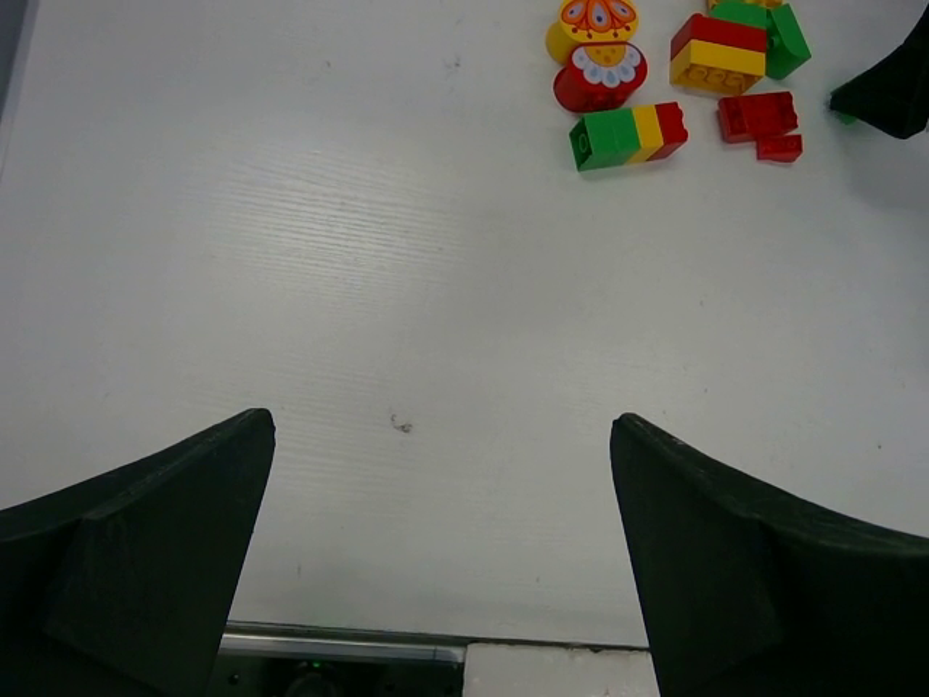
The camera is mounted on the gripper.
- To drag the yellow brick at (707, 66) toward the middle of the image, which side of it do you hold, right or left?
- left
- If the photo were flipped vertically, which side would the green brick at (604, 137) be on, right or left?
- right
